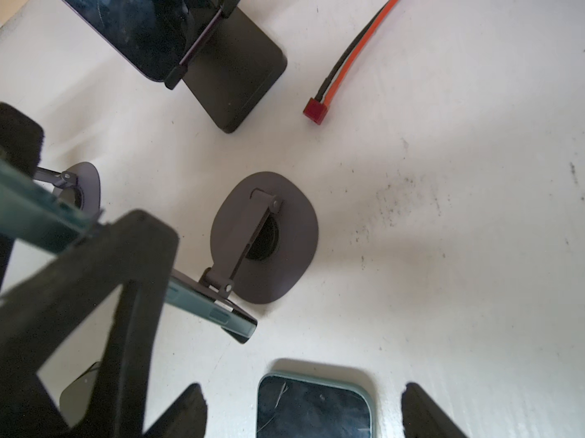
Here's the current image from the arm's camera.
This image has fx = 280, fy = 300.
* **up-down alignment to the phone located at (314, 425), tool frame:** Down by 7.2 centimeters
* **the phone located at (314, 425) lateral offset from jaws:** Right by 0.7 centimeters
